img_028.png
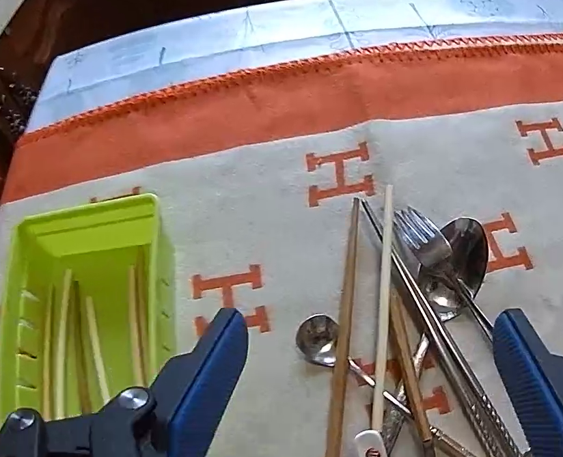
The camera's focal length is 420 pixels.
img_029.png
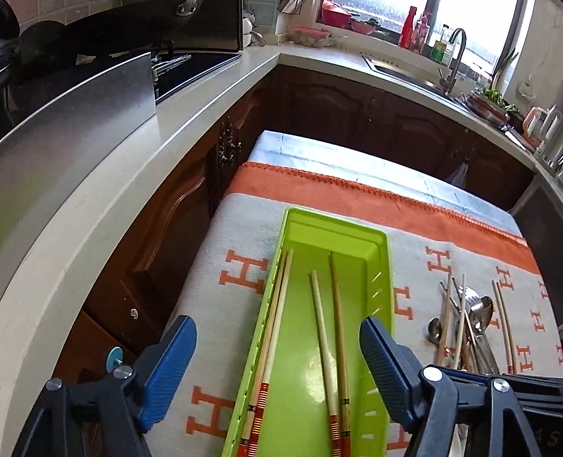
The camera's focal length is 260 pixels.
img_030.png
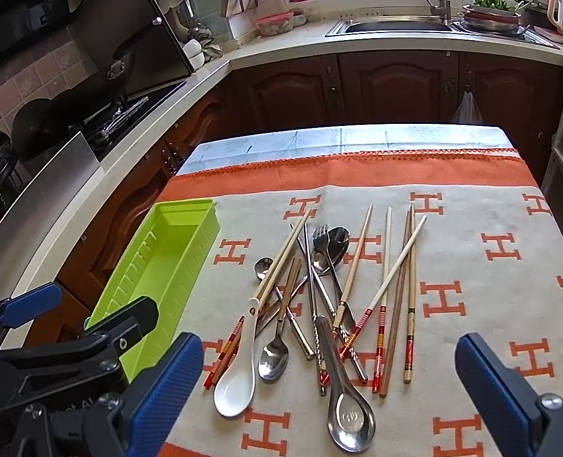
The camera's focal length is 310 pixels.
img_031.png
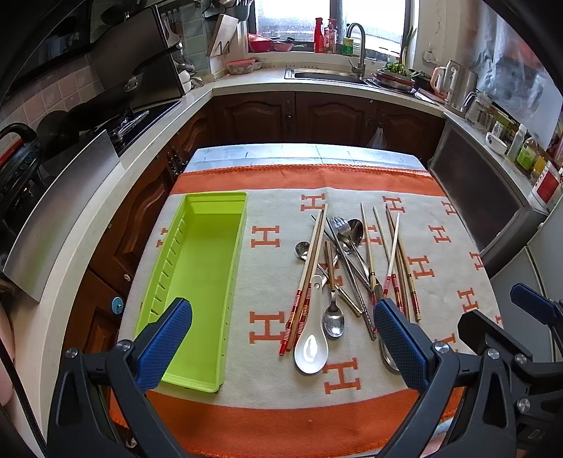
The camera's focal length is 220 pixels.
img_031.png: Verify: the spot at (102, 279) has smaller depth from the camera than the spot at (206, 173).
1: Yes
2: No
1
